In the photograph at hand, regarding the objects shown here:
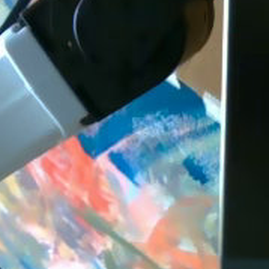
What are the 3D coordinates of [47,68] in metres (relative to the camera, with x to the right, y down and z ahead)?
(-0.035, -0.028, 0.220)

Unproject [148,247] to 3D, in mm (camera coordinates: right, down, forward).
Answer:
(34, 257, 1114)

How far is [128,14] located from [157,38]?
1.4cm

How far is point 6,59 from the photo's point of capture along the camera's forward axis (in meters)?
0.23

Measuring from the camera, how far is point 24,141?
0.24 metres

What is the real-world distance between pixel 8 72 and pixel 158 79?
0.07 m

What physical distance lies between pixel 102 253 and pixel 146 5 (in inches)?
41.52

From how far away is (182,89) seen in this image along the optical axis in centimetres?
87.9

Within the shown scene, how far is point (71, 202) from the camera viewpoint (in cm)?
115.4

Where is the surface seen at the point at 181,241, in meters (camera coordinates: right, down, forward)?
(0.103, 0.233, 1.056)

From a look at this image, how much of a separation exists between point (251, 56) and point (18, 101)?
194mm

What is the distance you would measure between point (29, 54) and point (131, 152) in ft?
2.57

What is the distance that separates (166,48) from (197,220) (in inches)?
33.06

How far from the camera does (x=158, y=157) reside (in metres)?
0.98

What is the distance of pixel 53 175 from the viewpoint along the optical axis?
1.14 metres

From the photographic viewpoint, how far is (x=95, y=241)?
3.879 ft

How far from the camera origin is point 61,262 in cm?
128.0

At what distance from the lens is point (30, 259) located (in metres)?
1.33
